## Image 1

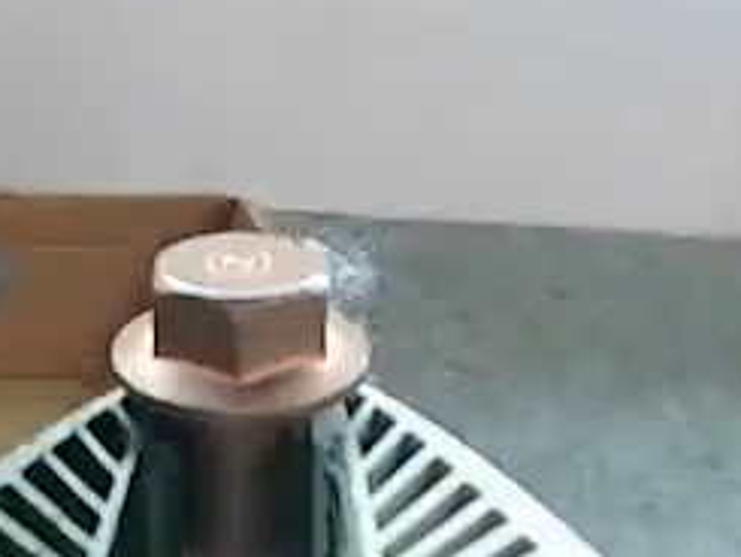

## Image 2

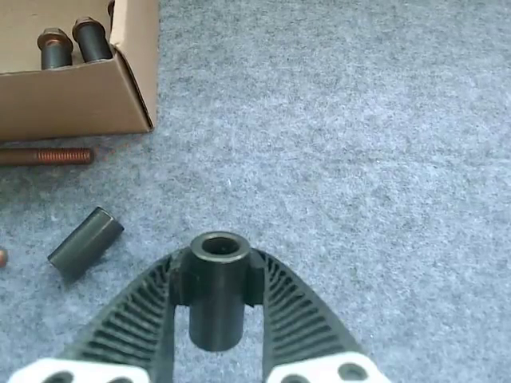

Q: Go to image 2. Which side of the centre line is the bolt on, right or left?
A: Left
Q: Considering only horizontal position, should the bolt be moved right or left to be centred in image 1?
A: Right
